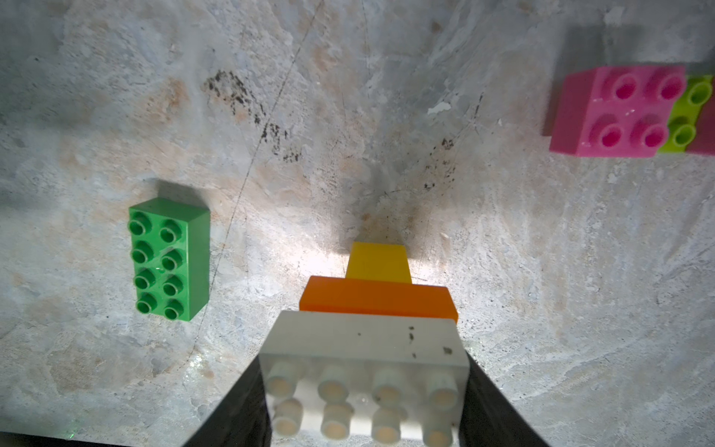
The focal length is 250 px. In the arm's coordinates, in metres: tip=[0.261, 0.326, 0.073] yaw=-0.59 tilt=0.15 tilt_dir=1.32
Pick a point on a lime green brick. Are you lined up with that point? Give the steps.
Lime green brick: at (167, 225)
Spot straight below the gripper: (365, 363)
Gap right in the picture ≈ -0.107 m
Gap up in the picture ≈ 0.033 m
Picture right, in the arm's axes = (cos(yaw), sin(yaw)) = (cos(-0.59), sin(-0.59)) = (0.831, -0.556)
Picture up, in the arm's axes = (-sin(yaw), cos(yaw)) = (0.556, 0.831)
Move = gap right * picture right + gap up * picture up = -0.107 * (0.831, -0.556) + 0.033 * (0.556, 0.831) = (-0.071, 0.087) m
Goal = tip + move = (0.261, 0.326) + (-0.071, 0.087) = (0.190, 0.413) m
Length of the move = sqrt((-0.071)^2 + 0.087^2) = 0.112 m
Lined up (within 0.02 m)? 0.112 >= 0.02, so no
